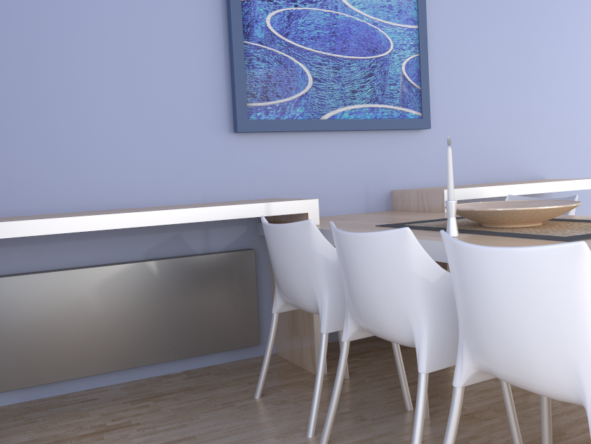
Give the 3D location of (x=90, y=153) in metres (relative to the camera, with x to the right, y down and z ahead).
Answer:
(-0.96, -0.32, 2.90)

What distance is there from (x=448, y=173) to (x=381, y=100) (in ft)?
4.98

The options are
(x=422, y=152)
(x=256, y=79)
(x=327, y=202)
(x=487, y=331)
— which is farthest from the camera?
(x=422, y=152)

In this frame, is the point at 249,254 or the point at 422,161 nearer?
the point at 249,254

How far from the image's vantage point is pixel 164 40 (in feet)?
9.98

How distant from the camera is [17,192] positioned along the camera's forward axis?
9.07 ft

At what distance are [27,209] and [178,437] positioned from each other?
124cm

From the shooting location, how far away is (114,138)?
9.68 ft

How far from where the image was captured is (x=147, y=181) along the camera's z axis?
9.94 ft

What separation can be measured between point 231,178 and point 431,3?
5.57 feet

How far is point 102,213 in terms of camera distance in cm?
263

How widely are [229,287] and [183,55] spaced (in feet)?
3.91

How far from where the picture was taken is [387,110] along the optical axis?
3590 mm

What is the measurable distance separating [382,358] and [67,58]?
6.94 ft

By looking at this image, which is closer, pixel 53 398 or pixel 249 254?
pixel 53 398

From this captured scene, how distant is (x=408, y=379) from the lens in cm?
287

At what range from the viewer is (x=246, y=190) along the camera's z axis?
10.8 feet

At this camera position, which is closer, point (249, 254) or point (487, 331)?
point (487, 331)

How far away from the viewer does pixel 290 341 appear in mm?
3204

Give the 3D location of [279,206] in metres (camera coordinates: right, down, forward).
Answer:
(-0.07, -0.07, 2.86)

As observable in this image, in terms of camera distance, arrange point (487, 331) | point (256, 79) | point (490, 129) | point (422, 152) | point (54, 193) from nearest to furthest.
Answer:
point (487, 331)
point (54, 193)
point (256, 79)
point (422, 152)
point (490, 129)

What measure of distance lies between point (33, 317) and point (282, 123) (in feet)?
5.05

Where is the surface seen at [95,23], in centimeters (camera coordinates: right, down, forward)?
(-94, -93, 289)
